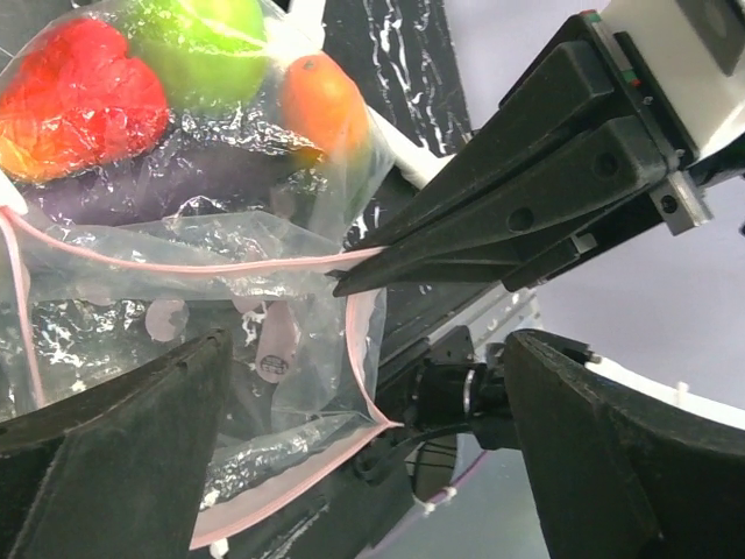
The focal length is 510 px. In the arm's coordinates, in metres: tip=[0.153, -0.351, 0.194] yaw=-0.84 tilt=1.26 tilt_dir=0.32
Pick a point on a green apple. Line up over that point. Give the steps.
Green apple: pixel (196, 37)
Where the gripper would land: (100, 358)
Gap right in the picture ≈ -0.004 m
Gap up in the picture ≈ 0.149 m
Picture right, in the arm's axes = (cos(yaw), sin(yaw)) = (cos(-0.84), sin(-0.84)) = (0.667, -0.745)
Picture up, in the arm's axes = (-sin(yaw), cos(yaw)) = (0.745, 0.667)
Move = gap right * picture right + gap up * picture up = -0.004 * (0.667, -0.745) + 0.149 * (0.745, 0.667) = (0.108, 0.102) m
New position = tip + move = (0.153, -0.351) + (0.108, 0.102) = (0.261, -0.249) m
Length of the move = sqrt(0.108^2 + 0.102^2) = 0.149 m
Lined up to begin with (within 0.02 m)? 0.149 >= 0.02, so no
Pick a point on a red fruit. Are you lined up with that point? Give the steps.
Red fruit: pixel (79, 111)
Where the gripper would land: (100, 358)
Gap right in the picture ≈ -0.044 m
Gap up in the picture ≈ 0.098 m
Picture right, in the arm's axes = (cos(yaw), sin(yaw)) = (cos(-0.84), sin(-0.84)) = (0.667, -0.745)
Picture up, in the arm's axes = (-sin(yaw), cos(yaw)) = (0.745, 0.667)
Move = gap right * picture right + gap up * picture up = -0.044 * (0.667, -0.745) + 0.098 * (0.745, 0.667) = (0.044, 0.098) m
New position = tip + move = (0.153, -0.351) + (0.044, 0.098) = (0.197, -0.253) m
Length of the move = sqrt(0.044^2 + 0.098^2) = 0.107 m
Lined up (within 0.02 m)? 0.107 >= 0.02, so no
